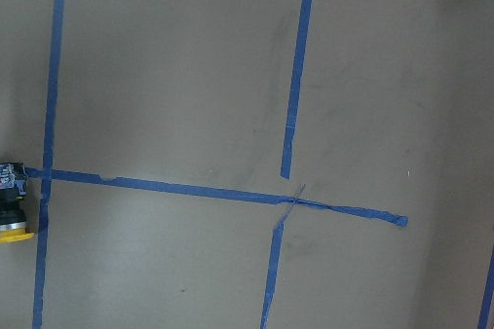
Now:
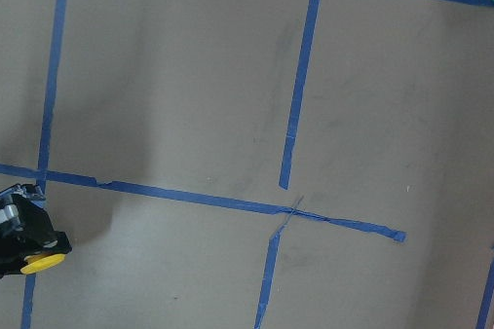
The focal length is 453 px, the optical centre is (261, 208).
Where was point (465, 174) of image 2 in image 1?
[464, 157]
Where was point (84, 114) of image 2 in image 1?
[86, 112]
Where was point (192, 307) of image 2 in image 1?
[199, 298]
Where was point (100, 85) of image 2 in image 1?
[101, 83]
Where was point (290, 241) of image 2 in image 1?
[294, 230]
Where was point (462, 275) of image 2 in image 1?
[465, 258]
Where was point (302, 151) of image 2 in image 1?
[302, 140]
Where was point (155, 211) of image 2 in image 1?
[159, 206]
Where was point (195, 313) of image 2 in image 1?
[202, 305]
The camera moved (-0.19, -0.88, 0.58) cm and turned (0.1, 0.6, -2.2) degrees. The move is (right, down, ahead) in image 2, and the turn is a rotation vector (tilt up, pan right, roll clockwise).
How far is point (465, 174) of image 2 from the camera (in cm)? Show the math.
In image 1: (464, 157)
Lens distortion: small
With the camera's turn undone = (464, 157) rotated by (-0.1, -0.6, 2.2) degrees = (460, 166)
Disparity in y = 166 - 174 = -8 px, too small to triangulate
Estimated depth ≈ 46.3 cm
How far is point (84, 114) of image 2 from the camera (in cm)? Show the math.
In image 1: (86, 112)
Lens distortion: small
With the camera's turn undone = (86, 112) rotated by (-0.1, -0.6, 2.2) degrees = (84, 106)
Disparity in y = 106 - 114 = -8 px, too small to triangulate
Estimated depth ≈ 44.7 cm
